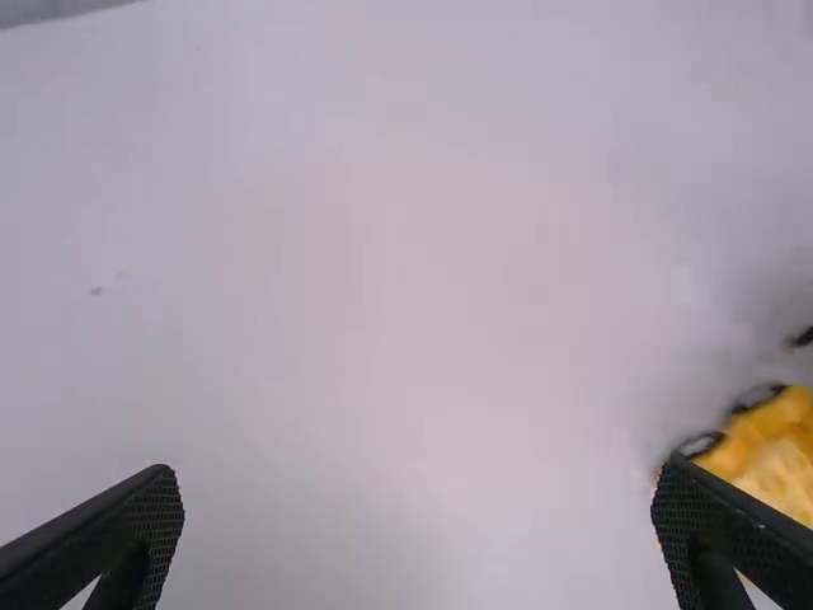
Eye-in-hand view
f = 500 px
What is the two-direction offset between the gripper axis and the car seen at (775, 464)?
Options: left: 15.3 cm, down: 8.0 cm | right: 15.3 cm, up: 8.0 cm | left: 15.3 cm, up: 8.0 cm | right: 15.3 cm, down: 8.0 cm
right: 15.3 cm, down: 8.0 cm
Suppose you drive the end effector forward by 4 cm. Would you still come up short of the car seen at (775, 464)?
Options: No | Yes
Yes
